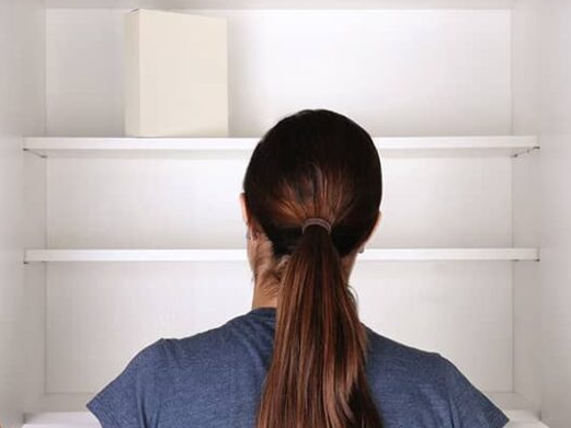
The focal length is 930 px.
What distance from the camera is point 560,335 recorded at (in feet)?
5.39

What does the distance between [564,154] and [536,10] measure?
13.7 inches

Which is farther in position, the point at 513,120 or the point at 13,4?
the point at 513,120

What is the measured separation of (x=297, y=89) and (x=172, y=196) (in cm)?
35

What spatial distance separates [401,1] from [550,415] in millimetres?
865

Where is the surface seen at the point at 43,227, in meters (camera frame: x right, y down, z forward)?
(-0.51, 0.03, 1.94)

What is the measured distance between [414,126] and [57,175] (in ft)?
2.52

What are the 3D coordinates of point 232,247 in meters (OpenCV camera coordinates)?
(-0.11, 0.07, 1.99)

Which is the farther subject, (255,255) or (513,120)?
(513,120)

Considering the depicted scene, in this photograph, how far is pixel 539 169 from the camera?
1.79 metres

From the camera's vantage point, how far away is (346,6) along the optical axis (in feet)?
6.38

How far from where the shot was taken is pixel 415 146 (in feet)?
5.62

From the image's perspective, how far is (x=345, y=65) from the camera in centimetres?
200

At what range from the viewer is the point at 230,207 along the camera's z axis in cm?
198

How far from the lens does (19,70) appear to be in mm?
1725

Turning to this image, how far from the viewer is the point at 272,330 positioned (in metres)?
1.03

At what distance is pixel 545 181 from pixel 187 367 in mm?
976

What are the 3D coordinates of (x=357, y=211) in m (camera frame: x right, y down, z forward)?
(0.08, 0.00, 1.02)

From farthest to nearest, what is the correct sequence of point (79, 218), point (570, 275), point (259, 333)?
point (79, 218) → point (570, 275) → point (259, 333)

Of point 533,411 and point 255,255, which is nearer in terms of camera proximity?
point 255,255

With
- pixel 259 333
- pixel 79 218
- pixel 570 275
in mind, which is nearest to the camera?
pixel 259 333

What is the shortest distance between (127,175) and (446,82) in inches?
28.0

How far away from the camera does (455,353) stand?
199 centimetres
